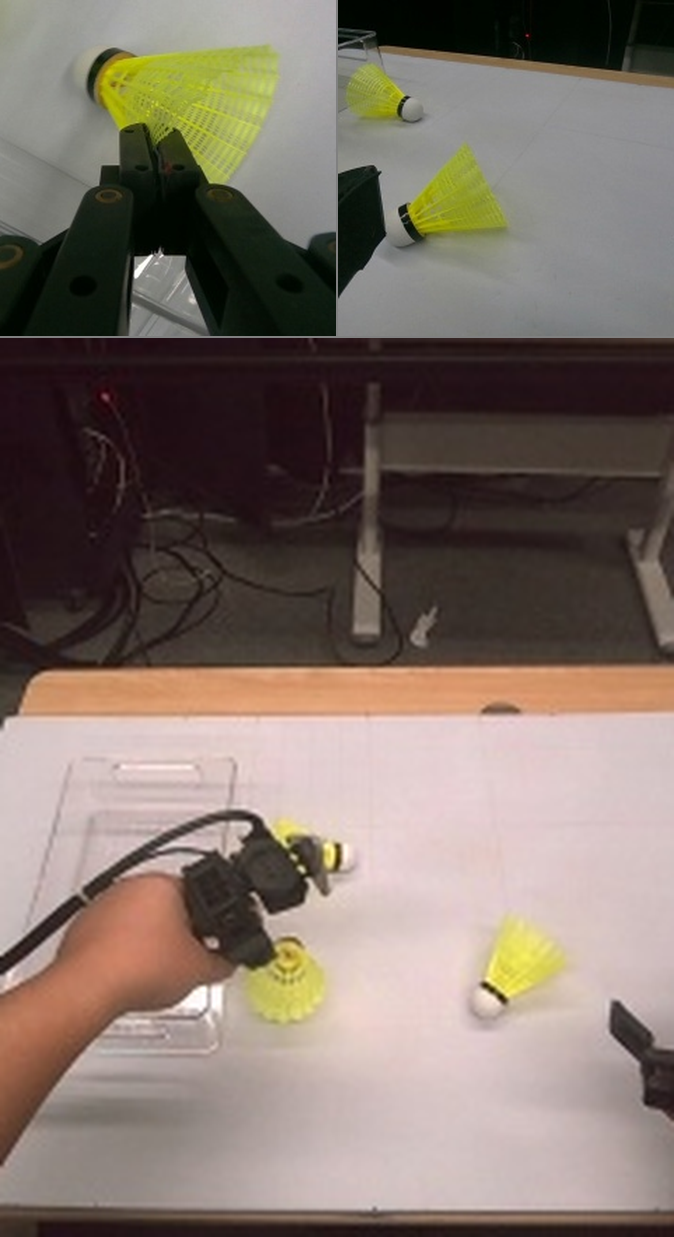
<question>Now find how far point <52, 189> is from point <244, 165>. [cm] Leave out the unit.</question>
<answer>10.2</answer>
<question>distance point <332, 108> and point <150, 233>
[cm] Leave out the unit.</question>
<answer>12.3</answer>
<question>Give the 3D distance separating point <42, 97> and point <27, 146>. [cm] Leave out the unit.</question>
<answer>2.7</answer>
